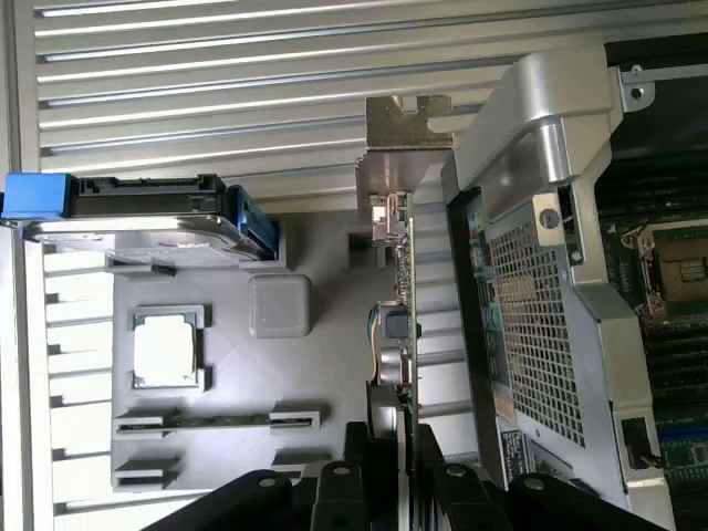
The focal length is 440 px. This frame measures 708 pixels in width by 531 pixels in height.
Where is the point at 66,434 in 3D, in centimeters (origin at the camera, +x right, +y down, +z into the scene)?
(-22.2, 12.7, 33.5)

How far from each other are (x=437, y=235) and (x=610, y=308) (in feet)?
0.593

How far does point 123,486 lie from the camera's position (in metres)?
0.296

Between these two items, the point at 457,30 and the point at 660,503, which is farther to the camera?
the point at 457,30

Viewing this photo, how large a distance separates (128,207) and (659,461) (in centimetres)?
24.5

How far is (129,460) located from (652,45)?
1.313ft

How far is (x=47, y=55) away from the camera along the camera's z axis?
1.198 ft

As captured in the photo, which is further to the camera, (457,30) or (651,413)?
(457,30)

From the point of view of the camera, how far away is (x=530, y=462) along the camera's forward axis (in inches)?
11.91

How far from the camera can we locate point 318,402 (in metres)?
0.331

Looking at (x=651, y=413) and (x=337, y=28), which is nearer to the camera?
(x=651, y=413)

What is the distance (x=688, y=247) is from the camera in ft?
1.085

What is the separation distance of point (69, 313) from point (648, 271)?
452 mm

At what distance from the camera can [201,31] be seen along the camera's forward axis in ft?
1.202

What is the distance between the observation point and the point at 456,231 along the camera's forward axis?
33.5 centimetres

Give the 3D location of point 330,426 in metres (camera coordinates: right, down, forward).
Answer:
(-0.017, 0.118, 0.329)

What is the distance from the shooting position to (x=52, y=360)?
340 millimetres

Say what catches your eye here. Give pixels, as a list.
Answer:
- silver bracket (404, 137)
